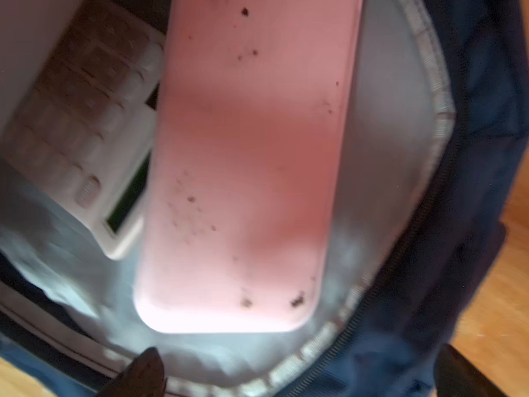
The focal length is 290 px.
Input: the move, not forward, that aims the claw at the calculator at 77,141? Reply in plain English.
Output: Correction is 5.2 inches to the left and 1.4 inches up.
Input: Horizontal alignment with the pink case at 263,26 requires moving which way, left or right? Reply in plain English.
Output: I'm going with left.
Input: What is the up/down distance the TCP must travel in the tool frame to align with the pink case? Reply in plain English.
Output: Jog 3.6 inches up.
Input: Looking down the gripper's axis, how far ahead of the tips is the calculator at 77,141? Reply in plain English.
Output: Close to 4.3 inches.
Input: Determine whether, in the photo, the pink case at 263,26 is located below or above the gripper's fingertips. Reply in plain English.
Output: The pink case at 263,26 appears above the gripper's fingertips in the photo.
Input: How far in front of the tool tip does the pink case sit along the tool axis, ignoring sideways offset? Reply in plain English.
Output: 3.4 inches forward.
